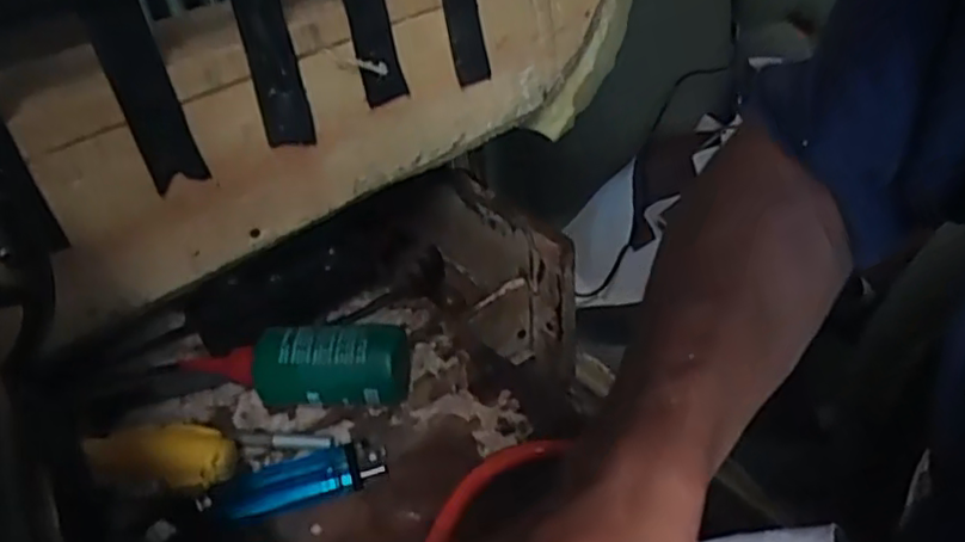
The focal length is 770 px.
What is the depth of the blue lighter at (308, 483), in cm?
36.9
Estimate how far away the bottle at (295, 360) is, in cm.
40.2
